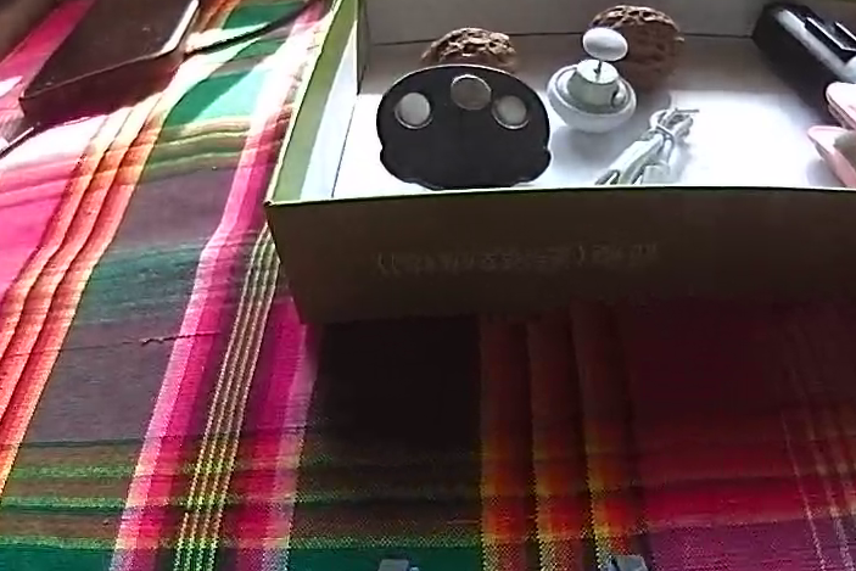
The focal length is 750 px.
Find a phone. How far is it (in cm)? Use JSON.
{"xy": [127, 45], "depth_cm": 26.2}
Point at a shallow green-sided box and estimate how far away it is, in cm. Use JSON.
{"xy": [705, 264], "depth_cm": 15.7}
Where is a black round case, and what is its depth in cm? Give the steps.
Position in the image: (464, 127)
Edges: (375, 122), (549, 122)
Size in the image = 549 - 375 = 174 px
Real size ≈ 4.7 cm
Depth = focal length × real size / size in the image = 750 × 4.7 / 174 = 20.3 cm
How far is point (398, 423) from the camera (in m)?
0.153
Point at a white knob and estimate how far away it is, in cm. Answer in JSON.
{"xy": [592, 90], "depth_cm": 20.0}
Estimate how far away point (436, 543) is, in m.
0.136
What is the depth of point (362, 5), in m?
0.237
